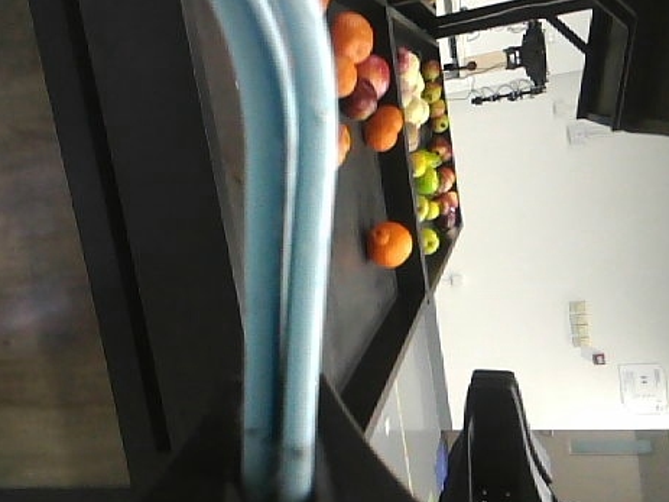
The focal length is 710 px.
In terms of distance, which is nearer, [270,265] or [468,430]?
[270,265]

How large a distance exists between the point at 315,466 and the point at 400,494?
1.2 cm

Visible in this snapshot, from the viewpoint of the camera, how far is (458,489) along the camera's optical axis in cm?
34.8

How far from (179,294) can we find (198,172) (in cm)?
11.3

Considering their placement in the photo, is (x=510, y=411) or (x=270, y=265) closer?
(x=270, y=265)

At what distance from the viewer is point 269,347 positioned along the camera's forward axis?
0.228 feet

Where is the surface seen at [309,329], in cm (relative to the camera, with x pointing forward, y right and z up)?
(6.6, -0.2, -0.7)

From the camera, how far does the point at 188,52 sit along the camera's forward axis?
60.1cm

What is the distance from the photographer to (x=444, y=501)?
348 millimetres

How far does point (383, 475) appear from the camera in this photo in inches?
3.18

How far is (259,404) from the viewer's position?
2.40 inches

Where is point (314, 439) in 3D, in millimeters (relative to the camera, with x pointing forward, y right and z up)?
(90, -3, -24)

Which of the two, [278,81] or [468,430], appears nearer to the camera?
[278,81]

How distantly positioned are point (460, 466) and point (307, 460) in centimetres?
29.0

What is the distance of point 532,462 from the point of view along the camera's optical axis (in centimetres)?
35.2

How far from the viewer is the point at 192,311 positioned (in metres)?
0.641

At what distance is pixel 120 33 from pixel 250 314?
0.604 m

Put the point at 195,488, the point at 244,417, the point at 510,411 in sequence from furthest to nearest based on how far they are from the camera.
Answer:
the point at 510,411 > the point at 244,417 > the point at 195,488

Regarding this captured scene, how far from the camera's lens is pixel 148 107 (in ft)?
2.051

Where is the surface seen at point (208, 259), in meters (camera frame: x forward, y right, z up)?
(0.626, -0.111, -0.008)

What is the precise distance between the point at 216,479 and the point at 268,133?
3.9 centimetres

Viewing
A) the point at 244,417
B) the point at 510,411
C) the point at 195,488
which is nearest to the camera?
the point at 195,488

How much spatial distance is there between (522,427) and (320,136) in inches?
12.60
